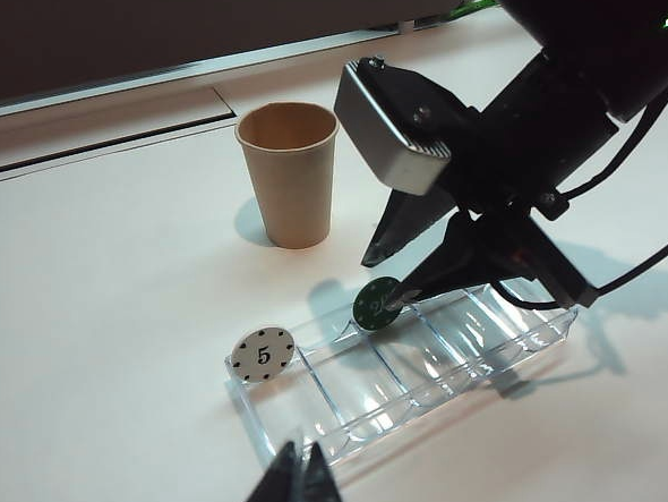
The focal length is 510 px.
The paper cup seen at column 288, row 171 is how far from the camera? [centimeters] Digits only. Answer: 35.1
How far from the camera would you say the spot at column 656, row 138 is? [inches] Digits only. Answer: 20.4
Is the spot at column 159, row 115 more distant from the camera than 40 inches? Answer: Nope
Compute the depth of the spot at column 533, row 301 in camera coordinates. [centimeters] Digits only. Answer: 35.0
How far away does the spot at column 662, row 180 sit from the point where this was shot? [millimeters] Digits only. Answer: 459
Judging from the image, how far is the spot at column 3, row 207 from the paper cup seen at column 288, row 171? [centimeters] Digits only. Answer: 28.5
